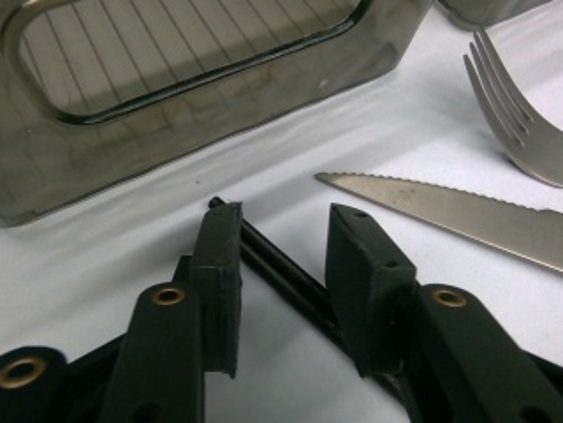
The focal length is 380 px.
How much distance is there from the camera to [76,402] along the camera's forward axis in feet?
0.189

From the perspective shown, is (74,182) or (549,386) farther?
(74,182)

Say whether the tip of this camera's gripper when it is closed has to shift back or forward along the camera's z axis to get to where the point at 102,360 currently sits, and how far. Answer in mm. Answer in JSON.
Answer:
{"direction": "back", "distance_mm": 52}

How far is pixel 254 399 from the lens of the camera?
100 millimetres

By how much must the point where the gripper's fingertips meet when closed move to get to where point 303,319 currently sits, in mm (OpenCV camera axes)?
(6, 23, -5)

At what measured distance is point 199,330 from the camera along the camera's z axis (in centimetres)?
6.1

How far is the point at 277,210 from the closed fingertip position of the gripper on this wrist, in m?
0.011

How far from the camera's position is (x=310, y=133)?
0.435ft

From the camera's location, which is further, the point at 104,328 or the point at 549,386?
the point at 104,328

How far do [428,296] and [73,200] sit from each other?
0.100 metres

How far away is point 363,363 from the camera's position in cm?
7.6

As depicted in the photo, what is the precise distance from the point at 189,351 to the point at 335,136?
0.096m

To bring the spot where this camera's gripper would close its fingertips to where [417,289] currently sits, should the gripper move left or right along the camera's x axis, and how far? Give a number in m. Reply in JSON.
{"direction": "right", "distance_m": 0.025}

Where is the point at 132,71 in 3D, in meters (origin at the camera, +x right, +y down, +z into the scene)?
(-0.054, -0.051, 0.134)

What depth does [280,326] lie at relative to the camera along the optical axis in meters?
0.108

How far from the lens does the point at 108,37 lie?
0.456 feet

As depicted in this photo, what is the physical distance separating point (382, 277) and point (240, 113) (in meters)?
0.069

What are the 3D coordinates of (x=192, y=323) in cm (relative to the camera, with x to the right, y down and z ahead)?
(-1.5, 1.8, 6.1)

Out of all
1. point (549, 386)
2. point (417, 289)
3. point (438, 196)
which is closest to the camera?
point (549, 386)

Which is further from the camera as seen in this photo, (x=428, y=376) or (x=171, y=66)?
(x=171, y=66)

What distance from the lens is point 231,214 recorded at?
0.092 m

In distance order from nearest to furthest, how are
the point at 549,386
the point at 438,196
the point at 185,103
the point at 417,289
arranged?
the point at 549,386, the point at 417,289, the point at 185,103, the point at 438,196

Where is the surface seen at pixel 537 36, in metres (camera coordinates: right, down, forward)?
(0.102, -0.070, 0.160)

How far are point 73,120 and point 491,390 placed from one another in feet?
0.305

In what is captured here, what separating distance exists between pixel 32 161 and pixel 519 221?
0.464ft

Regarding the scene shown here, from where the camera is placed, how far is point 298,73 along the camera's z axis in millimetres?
115

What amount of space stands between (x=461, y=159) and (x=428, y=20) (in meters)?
0.063
